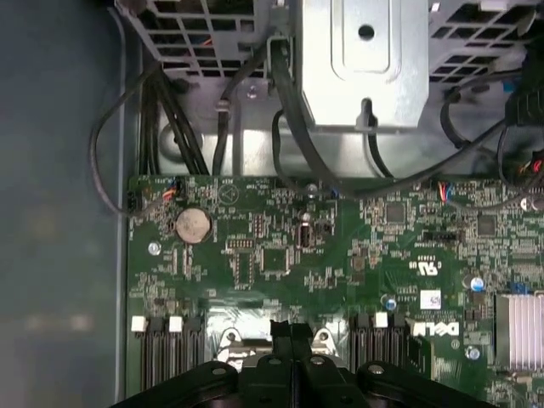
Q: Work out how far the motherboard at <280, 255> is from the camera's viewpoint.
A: about 20.5 cm
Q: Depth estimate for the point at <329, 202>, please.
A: about 20.7 cm
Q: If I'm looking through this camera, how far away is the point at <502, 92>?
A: about 22.3 cm
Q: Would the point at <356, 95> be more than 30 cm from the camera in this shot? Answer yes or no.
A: no
